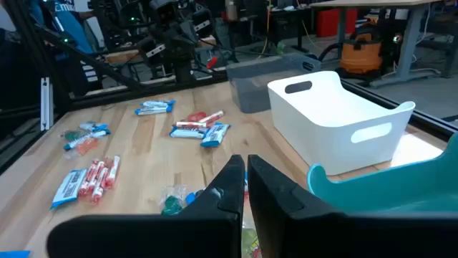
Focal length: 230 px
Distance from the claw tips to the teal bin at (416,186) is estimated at 240 millimetres.
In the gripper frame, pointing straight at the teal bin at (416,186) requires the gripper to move down.
